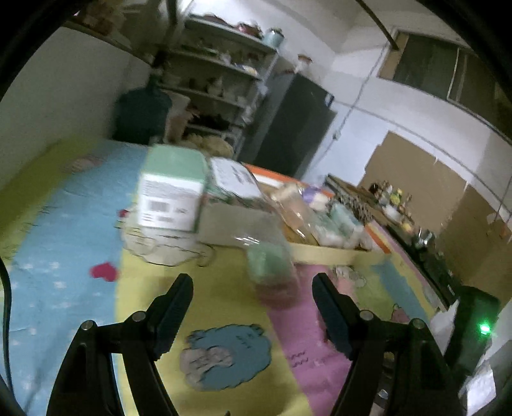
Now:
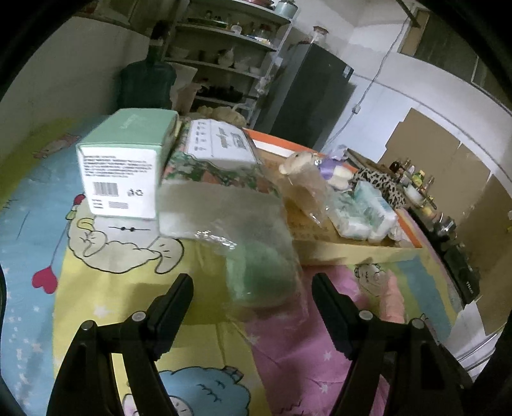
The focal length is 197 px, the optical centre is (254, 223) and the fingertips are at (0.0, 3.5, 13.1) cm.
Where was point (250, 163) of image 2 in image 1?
[258, 194]
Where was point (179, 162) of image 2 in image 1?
[215, 192]
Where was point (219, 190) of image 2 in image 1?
[243, 211]
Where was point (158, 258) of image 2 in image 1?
[198, 257]
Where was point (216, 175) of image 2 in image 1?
[240, 201]
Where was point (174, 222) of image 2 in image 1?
[210, 232]
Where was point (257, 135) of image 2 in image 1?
[255, 170]
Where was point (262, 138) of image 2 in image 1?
[258, 171]
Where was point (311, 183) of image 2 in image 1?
[297, 207]
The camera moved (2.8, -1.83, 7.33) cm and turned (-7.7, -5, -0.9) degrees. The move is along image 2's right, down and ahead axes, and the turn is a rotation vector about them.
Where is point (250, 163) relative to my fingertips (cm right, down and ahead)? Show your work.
Match in image 1: (258, 194)
Lens distortion: small
Without the rotation = (258, 194) rotated by (7.7, 5, 0.9) degrees = (276, 166)
Parallax in x = 276 − 250 = 26 px
Pixels from centre = 276 − 254 = 22 px
Depth = (focal length × move right − pixels from centre × move ahead) / parallax = (197 × 2.8 − 22 × 7.33) / 26 = (551.6 − 161.26) / 26 = 390.34 / 26 = 15.0 cm
Right of the camera ≈ -0.3 cm
Down from the camera ≈ -4.8 cm
Offset = (right, down, depth) − fingertips = (-0.3, -4.8, 15.0) − (0.0, 3.5, 13.1) = (-0.3, -8.3, 1.9) cm
Would the fingertips close on that exact spot? no
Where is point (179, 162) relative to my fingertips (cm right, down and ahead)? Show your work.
Match in image 1: (215, 192)
Lens distortion: too large to triangulate
Depth ≈ 11.8 cm
Right of the camera ≈ -4.9 cm
Down from the camera ≈ -4.0 cm
Offset = (right, down, depth) − fingertips = (-4.9, -4.0, 11.8) − (0.0, 3.5, 13.1) = (-4.9, -7.5, -1.3) cm
Would the fingertips close on that exact spot? no
